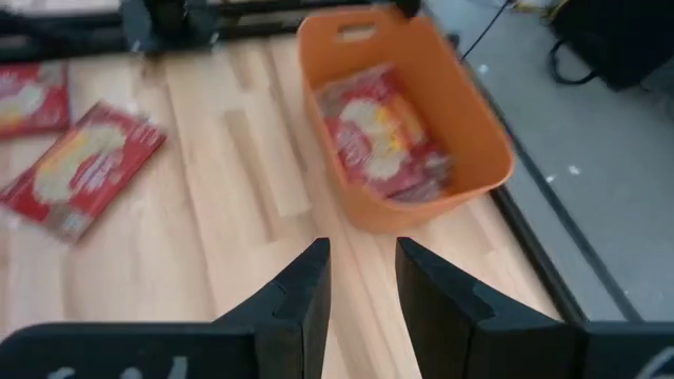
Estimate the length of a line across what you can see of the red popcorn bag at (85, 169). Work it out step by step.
Real span ≈ 15.6 cm
Opposite edges: (34, 221), (137, 118)
Apparent span = √((137 − 34)² + (221 − 118)²) = 146 px
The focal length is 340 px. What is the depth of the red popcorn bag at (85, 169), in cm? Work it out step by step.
Depth = focal length × real span / apparent span = 340 × 15.6 / 146 = 36.3 cm
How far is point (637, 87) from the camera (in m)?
2.114
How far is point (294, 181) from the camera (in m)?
0.442
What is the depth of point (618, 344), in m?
0.035
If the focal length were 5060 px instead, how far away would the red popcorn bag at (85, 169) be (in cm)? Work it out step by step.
Depth = focal length × real span / apparent span = 5060 × 15.6 / 146 = 540.7 cm
